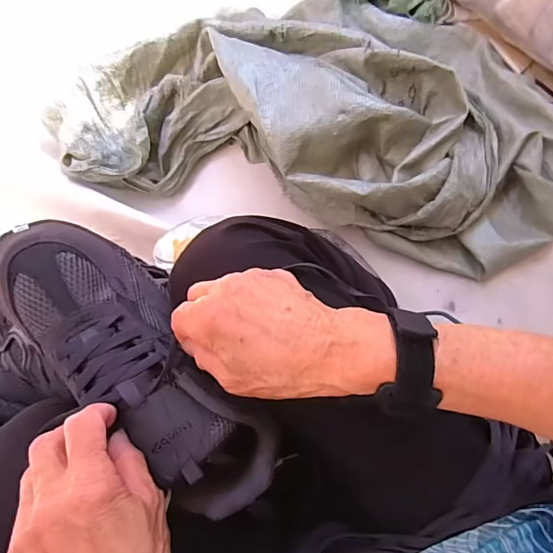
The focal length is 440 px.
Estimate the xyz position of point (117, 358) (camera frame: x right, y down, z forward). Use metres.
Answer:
(-0.107, 0.057, 0.310)

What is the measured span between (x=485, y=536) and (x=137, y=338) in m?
0.281

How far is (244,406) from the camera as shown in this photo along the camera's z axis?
1.042ft

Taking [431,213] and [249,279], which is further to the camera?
[431,213]

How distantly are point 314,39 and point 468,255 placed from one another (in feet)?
1.481

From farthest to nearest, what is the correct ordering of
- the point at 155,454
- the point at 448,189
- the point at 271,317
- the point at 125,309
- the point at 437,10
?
the point at 437,10, the point at 448,189, the point at 125,309, the point at 155,454, the point at 271,317

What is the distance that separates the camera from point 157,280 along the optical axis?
0.382m

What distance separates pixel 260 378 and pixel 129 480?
0.104 m

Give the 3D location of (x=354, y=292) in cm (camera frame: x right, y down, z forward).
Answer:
(6.7, 1.4, 36.9)

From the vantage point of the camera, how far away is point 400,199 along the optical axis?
2.172ft

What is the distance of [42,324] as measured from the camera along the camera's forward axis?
1.029 feet

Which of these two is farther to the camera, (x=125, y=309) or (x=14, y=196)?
(x=14, y=196)

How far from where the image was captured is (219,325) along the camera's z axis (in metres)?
0.248

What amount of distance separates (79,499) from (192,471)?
7.6cm

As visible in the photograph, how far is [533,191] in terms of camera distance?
27.81 inches

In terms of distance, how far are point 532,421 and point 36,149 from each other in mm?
915

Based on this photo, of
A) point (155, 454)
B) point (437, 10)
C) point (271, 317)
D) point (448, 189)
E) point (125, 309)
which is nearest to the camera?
point (271, 317)

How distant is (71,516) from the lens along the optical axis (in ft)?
0.752

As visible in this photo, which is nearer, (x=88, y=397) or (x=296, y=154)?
(x=88, y=397)

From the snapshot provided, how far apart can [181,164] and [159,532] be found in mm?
640

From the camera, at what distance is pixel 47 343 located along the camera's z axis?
313mm

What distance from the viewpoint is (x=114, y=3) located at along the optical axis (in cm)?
92.1

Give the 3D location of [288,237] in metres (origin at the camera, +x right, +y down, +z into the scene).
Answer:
(0.011, -0.031, 0.363)
